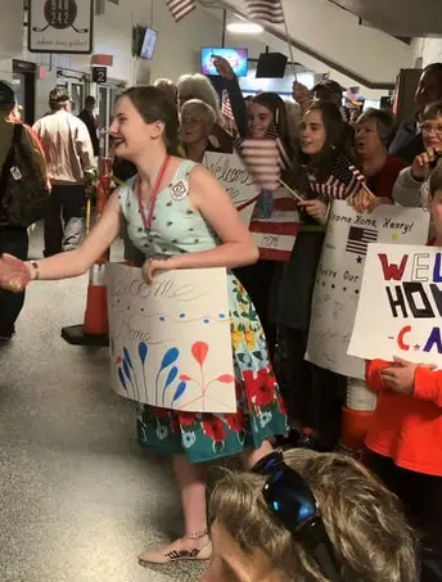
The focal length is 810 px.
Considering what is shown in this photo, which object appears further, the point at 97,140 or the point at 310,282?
the point at 97,140

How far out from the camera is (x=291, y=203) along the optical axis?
3751 millimetres

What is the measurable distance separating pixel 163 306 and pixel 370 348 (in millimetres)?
730

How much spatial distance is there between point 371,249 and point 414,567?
50.9 inches

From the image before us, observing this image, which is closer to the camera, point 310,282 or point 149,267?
point 149,267

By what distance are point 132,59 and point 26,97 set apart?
456 cm

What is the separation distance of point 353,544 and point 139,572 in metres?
1.93

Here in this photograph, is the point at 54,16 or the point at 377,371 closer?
the point at 377,371

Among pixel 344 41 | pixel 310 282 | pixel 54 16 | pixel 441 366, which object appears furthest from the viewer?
pixel 344 41

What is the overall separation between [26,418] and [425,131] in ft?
7.69

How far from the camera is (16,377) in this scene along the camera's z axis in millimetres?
4758

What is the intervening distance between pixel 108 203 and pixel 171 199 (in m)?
0.29

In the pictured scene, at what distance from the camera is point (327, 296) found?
3.55 m

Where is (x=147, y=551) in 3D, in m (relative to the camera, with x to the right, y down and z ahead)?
(-0.26, 0.94, 2.85)

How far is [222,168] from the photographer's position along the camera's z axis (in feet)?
13.0

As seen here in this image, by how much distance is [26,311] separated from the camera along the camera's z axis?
658 cm

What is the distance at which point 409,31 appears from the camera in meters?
6.21

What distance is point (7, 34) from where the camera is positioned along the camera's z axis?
10489 mm

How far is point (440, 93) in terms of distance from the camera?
188 inches

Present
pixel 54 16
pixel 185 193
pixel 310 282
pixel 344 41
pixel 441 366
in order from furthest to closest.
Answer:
1. pixel 344 41
2. pixel 54 16
3. pixel 310 282
4. pixel 185 193
5. pixel 441 366

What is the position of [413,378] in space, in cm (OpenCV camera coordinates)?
(48, 22, 208)

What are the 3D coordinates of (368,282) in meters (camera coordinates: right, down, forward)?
(0.40, -0.02, 2.23)

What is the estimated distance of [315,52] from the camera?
12.3 meters
